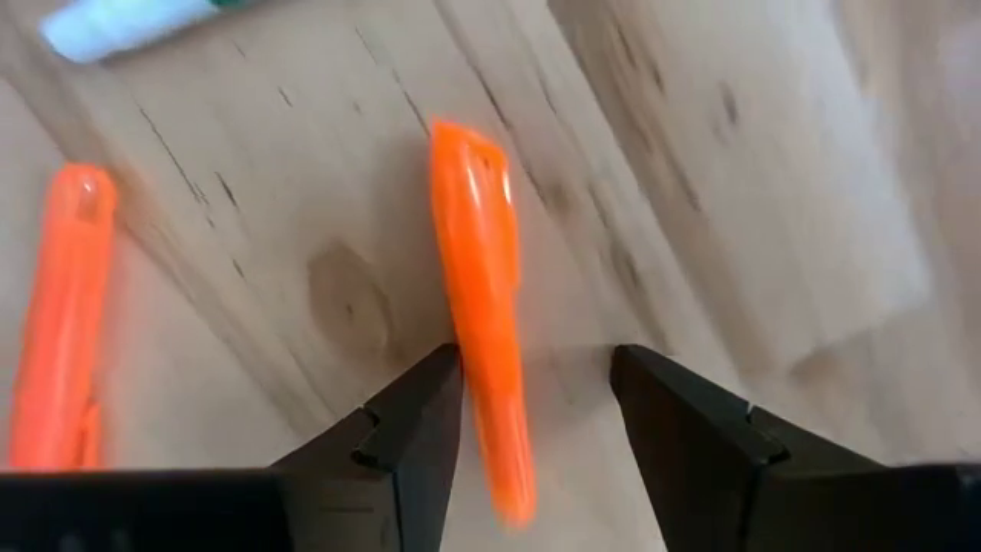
Starting from the current fingertip position, how should the arm move in the gripper frame to reach the orange marker located at x=55, y=430? Answer: 103 millimeters left / 10 millimeters down / 11 millimeters back
